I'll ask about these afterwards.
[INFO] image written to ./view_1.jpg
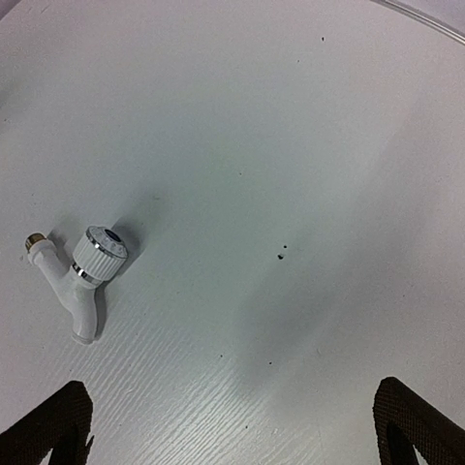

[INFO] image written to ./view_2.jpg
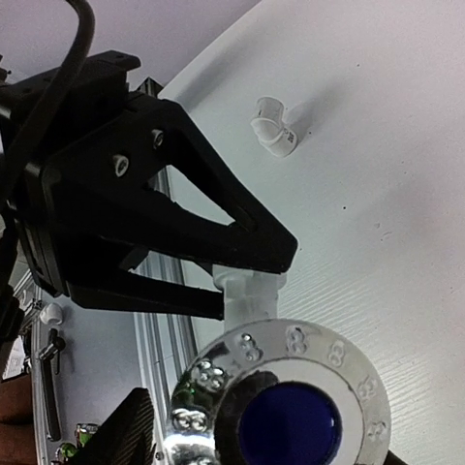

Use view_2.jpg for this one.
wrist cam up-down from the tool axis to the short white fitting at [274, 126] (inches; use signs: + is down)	-1.4
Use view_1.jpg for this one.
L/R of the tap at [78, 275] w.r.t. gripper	left
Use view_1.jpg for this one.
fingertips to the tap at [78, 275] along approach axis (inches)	5.3
